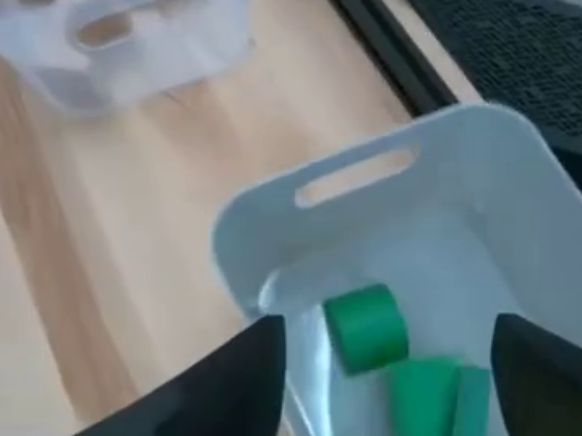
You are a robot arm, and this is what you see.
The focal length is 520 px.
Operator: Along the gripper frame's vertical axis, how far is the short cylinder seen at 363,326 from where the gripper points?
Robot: 2.3 in down.
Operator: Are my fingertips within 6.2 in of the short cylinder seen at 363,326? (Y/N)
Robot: Y.
